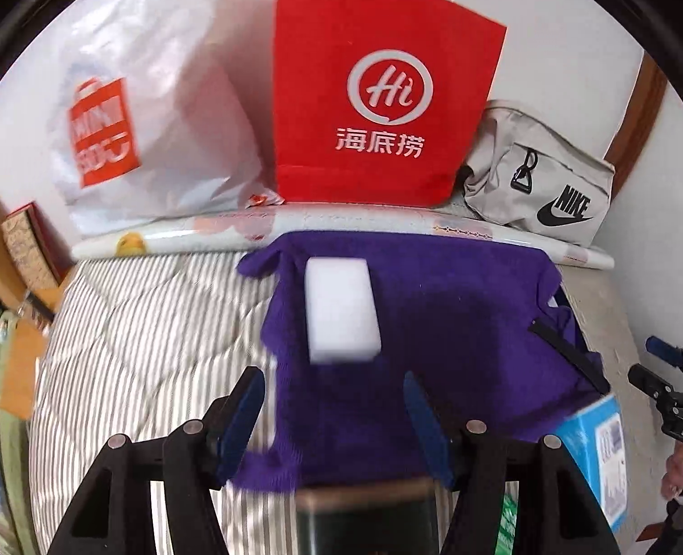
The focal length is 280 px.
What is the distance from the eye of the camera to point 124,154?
169mm

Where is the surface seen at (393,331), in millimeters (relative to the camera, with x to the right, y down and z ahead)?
(46, 47, 239)

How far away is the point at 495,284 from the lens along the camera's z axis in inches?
11.30

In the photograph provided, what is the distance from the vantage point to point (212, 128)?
0.208 meters

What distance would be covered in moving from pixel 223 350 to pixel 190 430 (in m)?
0.158

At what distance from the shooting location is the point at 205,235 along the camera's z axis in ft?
0.810

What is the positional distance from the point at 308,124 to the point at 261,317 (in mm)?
198

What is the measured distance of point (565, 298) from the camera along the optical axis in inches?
10.32

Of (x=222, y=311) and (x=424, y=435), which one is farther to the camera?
(x=222, y=311)

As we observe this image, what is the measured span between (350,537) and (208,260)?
26.9cm

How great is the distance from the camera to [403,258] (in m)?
0.271

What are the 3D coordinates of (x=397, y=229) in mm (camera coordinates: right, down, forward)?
(56, -48, 272)

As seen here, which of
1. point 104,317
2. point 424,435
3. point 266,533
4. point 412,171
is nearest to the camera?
point 424,435

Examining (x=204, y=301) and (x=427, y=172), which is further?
(x=427, y=172)

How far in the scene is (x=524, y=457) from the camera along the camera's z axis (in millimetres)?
57

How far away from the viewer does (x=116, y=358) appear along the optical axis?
187 mm

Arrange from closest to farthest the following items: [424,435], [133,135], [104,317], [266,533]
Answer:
[424,435]
[266,533]
[133,135]
[104,317]

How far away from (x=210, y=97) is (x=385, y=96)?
0.543ft

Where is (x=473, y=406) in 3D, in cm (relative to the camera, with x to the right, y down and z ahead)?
(11.4, 10.8, 20.0)

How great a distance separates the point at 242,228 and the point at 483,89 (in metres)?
0.297

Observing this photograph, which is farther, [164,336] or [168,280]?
[168,280]

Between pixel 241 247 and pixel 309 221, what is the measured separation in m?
0.072

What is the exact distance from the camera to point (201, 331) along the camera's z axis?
0.719 feet
